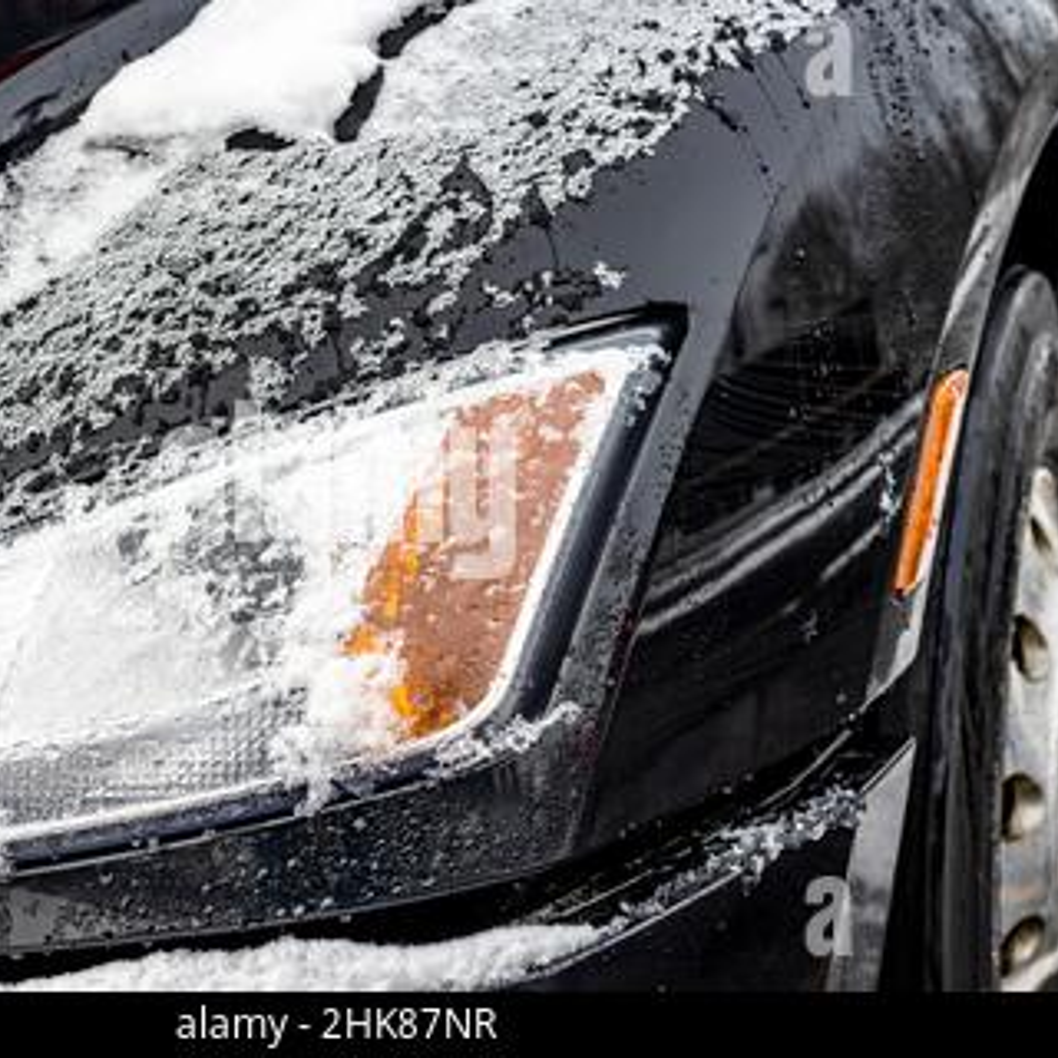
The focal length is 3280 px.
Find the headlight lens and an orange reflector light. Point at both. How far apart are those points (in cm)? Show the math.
Headlight lens: pixel (173, 626), depth ≈ 194.8 cm
Orange reflector light: pixel (474, 550), depth ≈ 193.3 cm
Gap across the image ≈ 18.4 cm
Depth gap = 194.8 - 193.3 = 1.5 cm
Total distance = sqrt(gap across the image^2 + depth gap^2) = sqrt(18.4^2 + 1.5^2) = 18.5 cm
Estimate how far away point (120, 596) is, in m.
1.959
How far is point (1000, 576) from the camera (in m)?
2.338
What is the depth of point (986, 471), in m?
2.333
